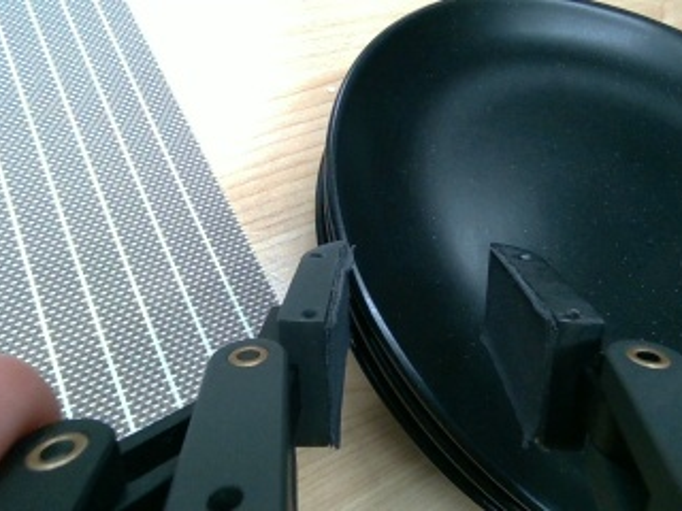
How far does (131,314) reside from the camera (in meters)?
0.143

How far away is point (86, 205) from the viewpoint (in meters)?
0.160

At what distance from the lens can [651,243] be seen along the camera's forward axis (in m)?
0.170

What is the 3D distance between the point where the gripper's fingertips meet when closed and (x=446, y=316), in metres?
0.019

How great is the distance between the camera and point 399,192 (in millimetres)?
145

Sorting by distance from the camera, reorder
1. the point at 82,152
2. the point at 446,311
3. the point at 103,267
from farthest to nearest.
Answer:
1. the point at 82,152
2. the point at 103,267
3. the point at 446,311

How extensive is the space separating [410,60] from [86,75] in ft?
0.417

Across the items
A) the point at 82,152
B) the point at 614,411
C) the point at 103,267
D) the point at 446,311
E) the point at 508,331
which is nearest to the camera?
the point at 614,411

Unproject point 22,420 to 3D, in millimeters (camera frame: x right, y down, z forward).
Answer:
(-40, 21, 62)

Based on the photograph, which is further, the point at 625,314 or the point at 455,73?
the point at 455,73

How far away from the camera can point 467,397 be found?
0.101 m

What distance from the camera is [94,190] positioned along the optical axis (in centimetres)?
16.3

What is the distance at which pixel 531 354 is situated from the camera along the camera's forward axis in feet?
0.251

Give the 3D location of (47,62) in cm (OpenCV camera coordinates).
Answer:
(-11.4, -7.5, 18.8)

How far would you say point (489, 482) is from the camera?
7.8 centimetres

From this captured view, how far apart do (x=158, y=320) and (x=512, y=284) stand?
10.6cm

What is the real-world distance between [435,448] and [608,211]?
0.447 feet

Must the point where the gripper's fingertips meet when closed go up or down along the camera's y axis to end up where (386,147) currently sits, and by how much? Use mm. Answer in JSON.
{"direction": "up", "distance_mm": 41}

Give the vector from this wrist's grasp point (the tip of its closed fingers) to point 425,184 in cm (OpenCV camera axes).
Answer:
(0.9, -3.1, 4.6)

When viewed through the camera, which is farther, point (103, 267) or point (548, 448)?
point (103, 267)

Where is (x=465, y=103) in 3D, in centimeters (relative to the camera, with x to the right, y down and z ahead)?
(4.9, -6.0, 17.6)

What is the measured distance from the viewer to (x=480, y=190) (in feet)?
0.542

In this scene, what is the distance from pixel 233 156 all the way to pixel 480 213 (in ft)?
0.312

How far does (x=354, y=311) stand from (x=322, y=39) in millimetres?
176

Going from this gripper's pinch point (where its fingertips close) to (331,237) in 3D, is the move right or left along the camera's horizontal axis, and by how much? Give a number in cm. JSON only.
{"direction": "left", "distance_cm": 2.2}

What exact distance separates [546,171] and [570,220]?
2.2cm

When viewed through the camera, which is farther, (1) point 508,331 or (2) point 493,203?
(2) point 493,203
